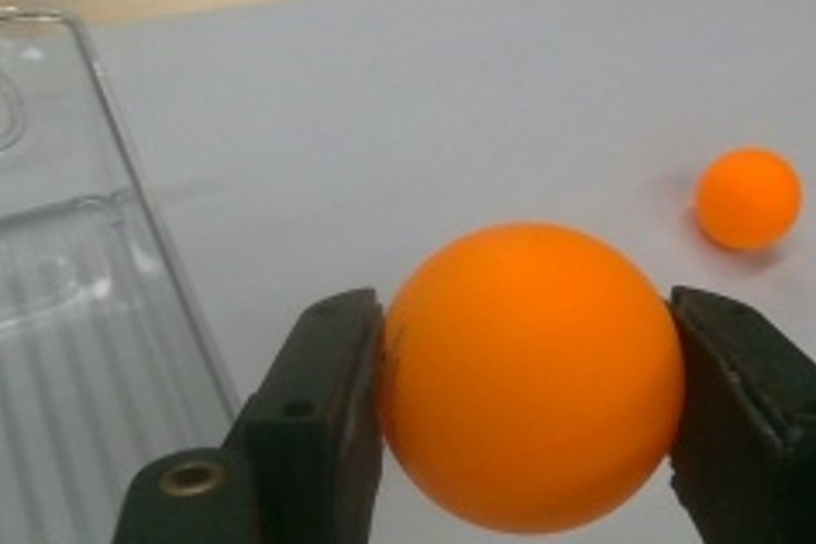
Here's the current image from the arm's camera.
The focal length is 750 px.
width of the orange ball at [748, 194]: 4 centimetres
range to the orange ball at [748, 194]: 28 centimetres
